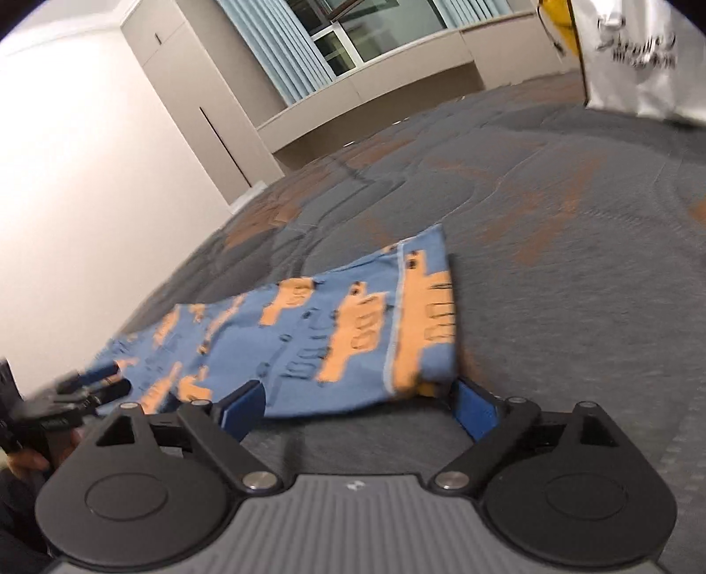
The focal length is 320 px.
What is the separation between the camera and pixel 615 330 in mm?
123

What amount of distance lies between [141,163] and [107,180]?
11.30 inches

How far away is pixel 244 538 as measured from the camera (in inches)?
1.62

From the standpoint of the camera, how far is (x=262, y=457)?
0.170m

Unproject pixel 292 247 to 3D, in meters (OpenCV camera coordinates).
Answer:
(-0.093, -0.083, 0.465)

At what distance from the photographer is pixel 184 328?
15.34 inches

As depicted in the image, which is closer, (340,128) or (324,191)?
(324,191)

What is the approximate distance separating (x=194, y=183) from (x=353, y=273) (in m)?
2.235

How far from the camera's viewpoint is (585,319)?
0.139 m

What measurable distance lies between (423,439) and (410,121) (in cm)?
121.1

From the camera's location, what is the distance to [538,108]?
0.514 m

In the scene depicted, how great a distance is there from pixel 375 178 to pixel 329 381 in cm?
47.5

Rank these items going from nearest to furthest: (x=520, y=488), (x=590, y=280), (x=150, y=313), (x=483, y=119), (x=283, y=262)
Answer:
(x=520, y=488) < (x=590, y=280) < (x=283, y=262) < (x=483, y=119) < (x=150, y=313)

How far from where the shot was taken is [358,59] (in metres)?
1.929

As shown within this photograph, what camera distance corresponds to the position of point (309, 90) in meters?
1.963

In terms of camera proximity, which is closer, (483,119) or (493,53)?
(483,119)

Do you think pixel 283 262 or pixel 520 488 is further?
pixel 283 262

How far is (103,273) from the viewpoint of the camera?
140.6 cm

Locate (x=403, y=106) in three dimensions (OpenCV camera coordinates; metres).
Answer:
(0.301, -1.278, 1.816)

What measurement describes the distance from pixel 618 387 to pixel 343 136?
2.302 m

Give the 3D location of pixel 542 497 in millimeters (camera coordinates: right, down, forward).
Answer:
(34, 36, 46)

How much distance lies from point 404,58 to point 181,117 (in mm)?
1576

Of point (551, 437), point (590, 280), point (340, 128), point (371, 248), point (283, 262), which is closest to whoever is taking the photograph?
point (551, 437)
